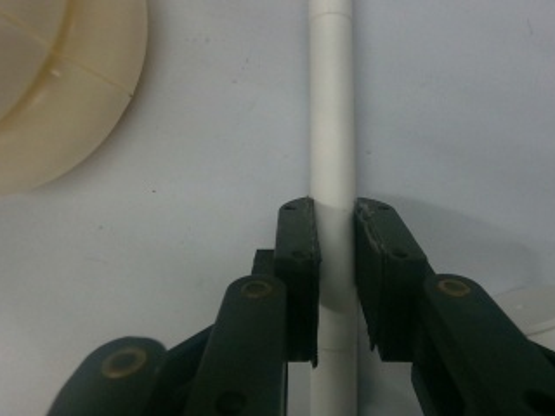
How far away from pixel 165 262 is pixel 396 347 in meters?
0.074

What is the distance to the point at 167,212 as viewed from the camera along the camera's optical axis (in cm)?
11.9

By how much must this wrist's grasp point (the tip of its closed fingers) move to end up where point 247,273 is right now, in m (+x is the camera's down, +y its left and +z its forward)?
(0.011, 0.025, 0.001)

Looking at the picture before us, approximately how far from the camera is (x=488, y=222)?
0.322 ft

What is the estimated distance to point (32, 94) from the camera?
9.1 cm

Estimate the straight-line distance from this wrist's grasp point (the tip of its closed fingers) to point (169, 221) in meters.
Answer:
0.050

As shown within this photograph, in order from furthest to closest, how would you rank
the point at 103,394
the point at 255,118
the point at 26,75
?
the point at 255,118, the point at 26,75, the point at 103,394

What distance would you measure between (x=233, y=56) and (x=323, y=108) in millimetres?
40

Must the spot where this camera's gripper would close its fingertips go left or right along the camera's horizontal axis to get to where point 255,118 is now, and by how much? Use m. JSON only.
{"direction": "left", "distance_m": 0.022}

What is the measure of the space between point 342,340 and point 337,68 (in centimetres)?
6.7

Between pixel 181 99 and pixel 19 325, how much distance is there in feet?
0.298

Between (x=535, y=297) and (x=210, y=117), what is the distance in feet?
0.333

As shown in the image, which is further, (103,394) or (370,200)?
(370,200)

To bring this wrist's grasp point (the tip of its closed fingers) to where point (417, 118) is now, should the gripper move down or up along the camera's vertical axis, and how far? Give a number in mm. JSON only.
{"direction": "up", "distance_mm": 34}

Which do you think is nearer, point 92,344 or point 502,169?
point 502,169

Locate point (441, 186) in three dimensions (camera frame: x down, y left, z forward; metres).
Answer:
(-0.006, -0.045, 0.101)

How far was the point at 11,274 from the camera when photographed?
0.130 meters

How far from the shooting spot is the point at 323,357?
0.280 ft

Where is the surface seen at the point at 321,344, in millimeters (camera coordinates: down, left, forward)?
(32, -10, 86)

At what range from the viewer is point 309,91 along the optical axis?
11.1 centimetres

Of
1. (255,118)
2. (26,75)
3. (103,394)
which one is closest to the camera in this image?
(103,394)

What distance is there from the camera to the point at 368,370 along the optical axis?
0.101 m

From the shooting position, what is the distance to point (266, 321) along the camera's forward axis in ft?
0.198

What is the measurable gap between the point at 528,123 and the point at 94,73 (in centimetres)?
11.6

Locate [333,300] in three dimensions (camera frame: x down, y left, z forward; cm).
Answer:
(2.2, -1.3, 8.8)

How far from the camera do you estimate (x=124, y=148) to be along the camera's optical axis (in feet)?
0.404
